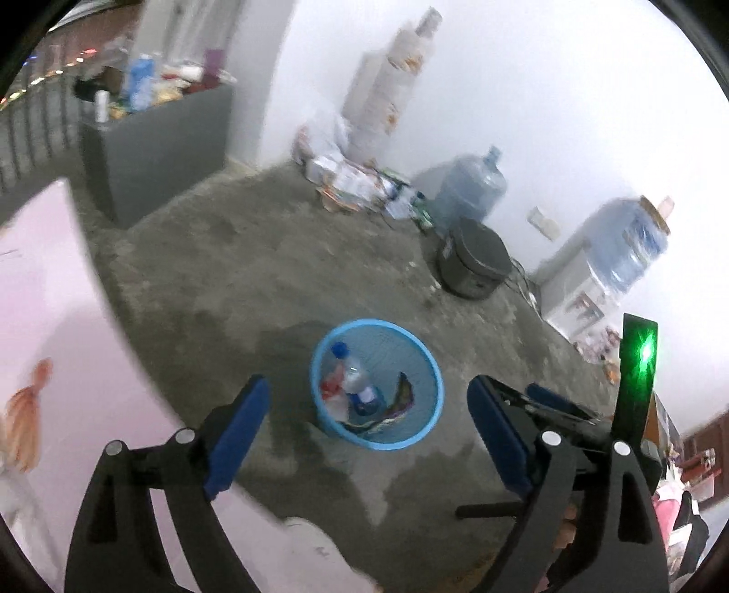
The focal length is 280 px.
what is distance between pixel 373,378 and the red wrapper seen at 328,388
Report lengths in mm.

146 millimetres.

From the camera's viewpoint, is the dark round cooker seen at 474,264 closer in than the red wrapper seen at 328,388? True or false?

False.

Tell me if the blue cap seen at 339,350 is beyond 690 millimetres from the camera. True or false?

False.

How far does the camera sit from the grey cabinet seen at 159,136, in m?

0.587 metres.

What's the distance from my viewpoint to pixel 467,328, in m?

0.938 metres.

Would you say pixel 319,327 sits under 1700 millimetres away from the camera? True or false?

True.

